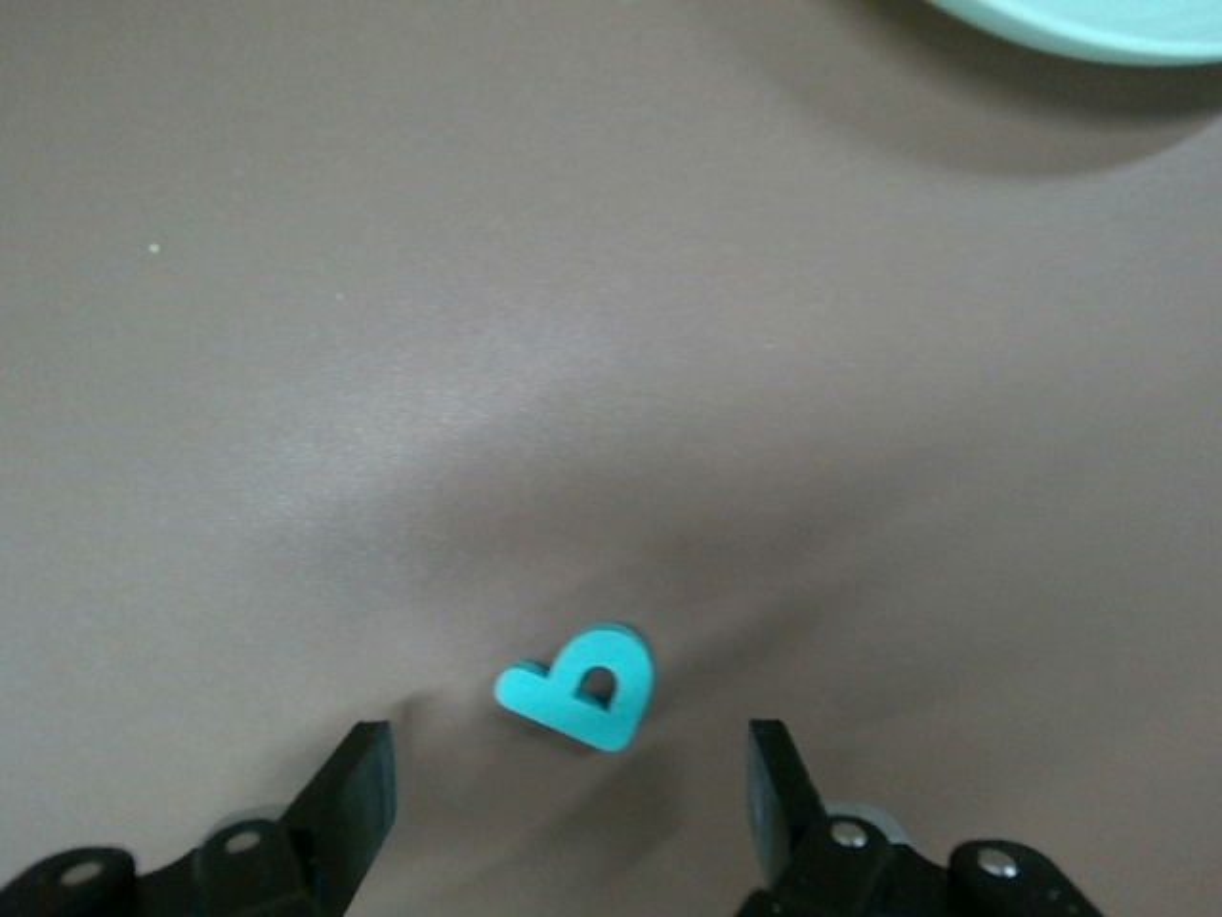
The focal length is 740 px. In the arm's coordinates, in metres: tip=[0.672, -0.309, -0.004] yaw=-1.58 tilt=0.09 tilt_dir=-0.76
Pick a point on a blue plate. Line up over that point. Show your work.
Blue plate: at (1148, 33)
Where the gripper would land: (570, 744)
Gap right in the picture ≈ 0.131 m
Gap up in the picture ≈ 0.156 m
Picture right, in the arm's axes = (cos(yaw), sin(yaw)) = (cos(-1.58), sin(-1.58)) = (-0.009, -1.000)
Picture up, in the arm's axes = (-sin(yaw), cos(yaw)) = (1.000, -0.009)
Move = gap right * picture right + gap up * picture up = 0.131 * (-0.009, -1.000) + 0.156 * (1.000, -0.009) = (0.155, -0.132) m
New position = tip + move = (0.672, -0.309) + (0.155, -0.132) = (0.827, -0.441) m
Length of the move = sqrt(0.155^2 + (-0.132)^2) = 0.204 m
Lined up before the move (within 0.02 m)? 0.204 >= 0.02, so no
